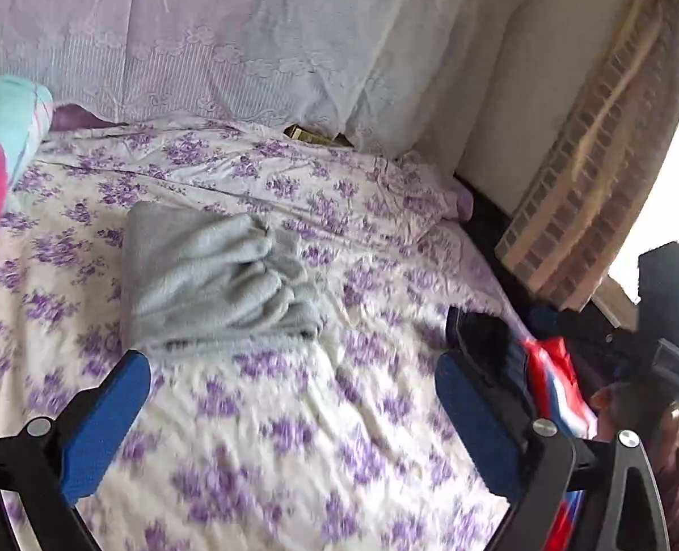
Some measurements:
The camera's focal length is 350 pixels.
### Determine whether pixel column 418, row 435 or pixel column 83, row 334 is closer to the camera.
Pixel column 83, row 334 is closest.

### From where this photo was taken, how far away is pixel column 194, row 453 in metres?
Looks like 0.257 metres.

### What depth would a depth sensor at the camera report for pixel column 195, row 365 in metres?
That's 0.326 metres.

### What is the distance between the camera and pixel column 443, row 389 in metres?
Maybe 0.113 metres.

